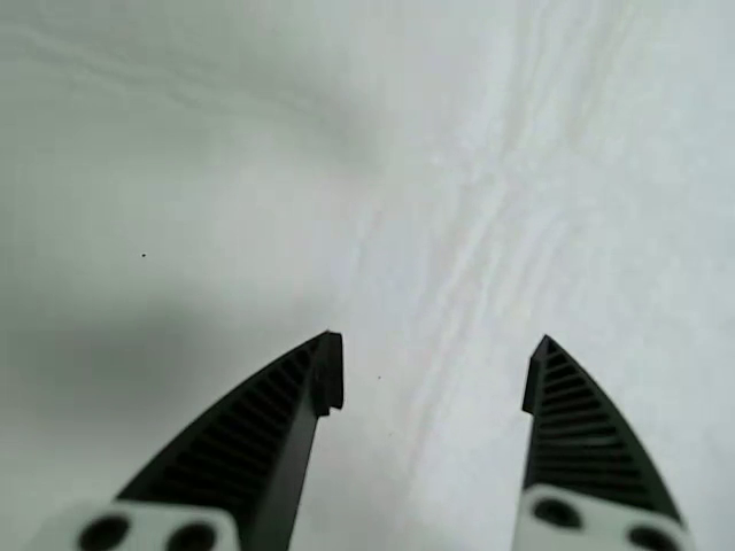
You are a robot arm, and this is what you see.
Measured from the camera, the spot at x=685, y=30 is 15 cm away.
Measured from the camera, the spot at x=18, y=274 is 19 cm away.
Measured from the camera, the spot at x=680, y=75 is 16 cm away.
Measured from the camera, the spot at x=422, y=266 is 18 cm away.
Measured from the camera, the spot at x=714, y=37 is 15 cm away.
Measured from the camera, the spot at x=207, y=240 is 18 cm away.
